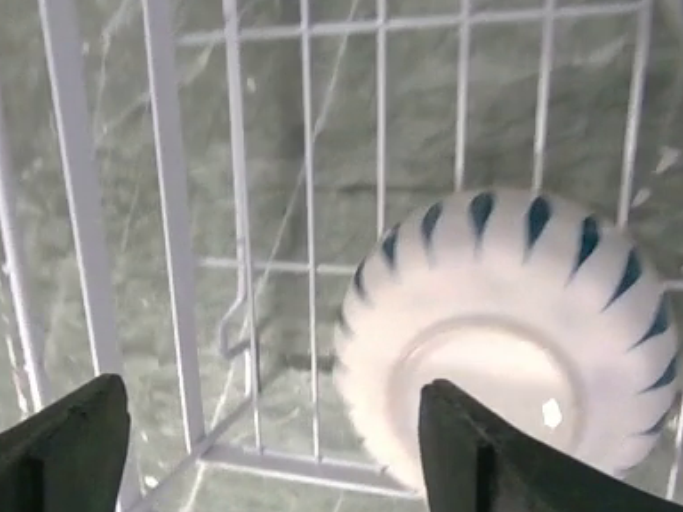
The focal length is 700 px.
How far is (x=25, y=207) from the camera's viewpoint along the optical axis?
356 millimetres

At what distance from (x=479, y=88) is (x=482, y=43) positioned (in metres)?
0.016

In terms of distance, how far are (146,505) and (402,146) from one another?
6.79 inches

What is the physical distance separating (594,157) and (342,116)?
0.326 ft

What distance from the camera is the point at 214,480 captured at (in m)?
0.368

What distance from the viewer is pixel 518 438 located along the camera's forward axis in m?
0.106

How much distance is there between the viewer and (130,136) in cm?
32.6

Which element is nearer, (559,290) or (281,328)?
(559,290)

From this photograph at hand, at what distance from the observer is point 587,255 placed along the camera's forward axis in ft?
0.656

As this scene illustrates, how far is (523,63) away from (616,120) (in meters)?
0.039

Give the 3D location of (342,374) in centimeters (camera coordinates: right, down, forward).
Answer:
(0.0, 3.8, 22.4)

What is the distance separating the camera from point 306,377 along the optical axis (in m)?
0.332

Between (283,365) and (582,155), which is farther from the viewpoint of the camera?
(283,365)

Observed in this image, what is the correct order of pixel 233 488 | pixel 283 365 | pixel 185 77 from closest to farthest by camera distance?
pixel 185 77
pixel 283 365
pixel 233 488

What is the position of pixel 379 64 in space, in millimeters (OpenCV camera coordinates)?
(15, -75, 284)

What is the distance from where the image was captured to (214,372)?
0.348 m

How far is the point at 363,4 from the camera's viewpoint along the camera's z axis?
27.9cm

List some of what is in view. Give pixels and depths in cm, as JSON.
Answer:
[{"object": "ribbed bowl", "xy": [518, 340], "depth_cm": 19.7}]
